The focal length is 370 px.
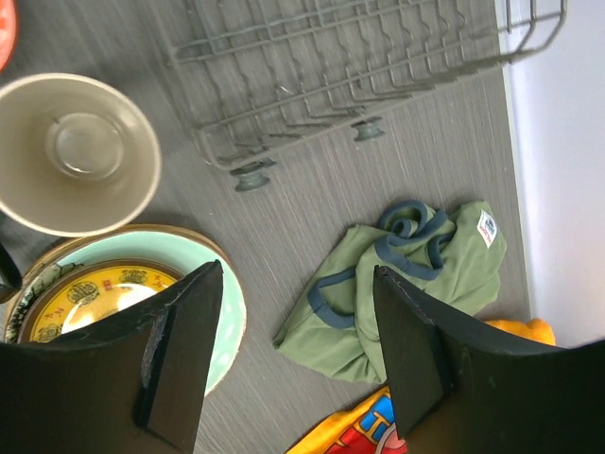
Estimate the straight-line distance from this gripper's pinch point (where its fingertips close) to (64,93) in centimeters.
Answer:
19.0

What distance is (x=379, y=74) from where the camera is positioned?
16.56 inches

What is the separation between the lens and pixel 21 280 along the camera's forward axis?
26.8 cm

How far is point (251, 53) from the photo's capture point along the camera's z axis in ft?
1.152

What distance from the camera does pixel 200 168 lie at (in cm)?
35.5

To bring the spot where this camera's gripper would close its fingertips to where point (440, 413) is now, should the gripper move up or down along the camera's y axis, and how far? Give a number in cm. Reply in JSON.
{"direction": "down", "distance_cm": 2.1}

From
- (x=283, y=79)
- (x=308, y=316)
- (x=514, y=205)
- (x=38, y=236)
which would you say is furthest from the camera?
(x=514, y=205)

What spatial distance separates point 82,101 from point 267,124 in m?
0.164

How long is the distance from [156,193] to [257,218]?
10.5 cm

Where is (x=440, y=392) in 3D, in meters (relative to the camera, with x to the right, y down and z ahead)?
(0.028, 0.034, 0.075)

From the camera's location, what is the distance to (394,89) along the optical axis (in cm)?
43.5

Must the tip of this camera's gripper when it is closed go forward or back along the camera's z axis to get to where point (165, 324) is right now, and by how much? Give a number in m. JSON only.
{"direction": "back", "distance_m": 0.063}

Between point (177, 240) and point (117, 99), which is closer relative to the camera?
point (117, 99)

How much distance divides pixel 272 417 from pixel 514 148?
525mm

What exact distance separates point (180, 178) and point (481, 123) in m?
0.417

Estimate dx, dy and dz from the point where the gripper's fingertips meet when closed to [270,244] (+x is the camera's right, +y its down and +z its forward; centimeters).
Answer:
(-3.4, 0.2, 26.0)

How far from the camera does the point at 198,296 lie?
11.2cm

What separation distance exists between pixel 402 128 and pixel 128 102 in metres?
0.338

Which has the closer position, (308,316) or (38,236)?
(38,236)

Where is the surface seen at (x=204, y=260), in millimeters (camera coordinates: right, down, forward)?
(-93, 32, 346)

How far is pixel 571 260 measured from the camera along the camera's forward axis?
61.4 cm

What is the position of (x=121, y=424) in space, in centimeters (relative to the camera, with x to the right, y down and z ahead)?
(-3.5, 3.8, 7.0)

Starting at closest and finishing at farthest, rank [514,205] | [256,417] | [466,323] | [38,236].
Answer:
[466,323] → [38,236] → [256,417] → [514,205]

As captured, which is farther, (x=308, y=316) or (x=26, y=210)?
(x=308, y=316)

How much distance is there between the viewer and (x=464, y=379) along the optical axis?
2.56 inches

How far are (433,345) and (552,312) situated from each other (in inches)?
30.82

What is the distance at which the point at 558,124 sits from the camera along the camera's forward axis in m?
0.522
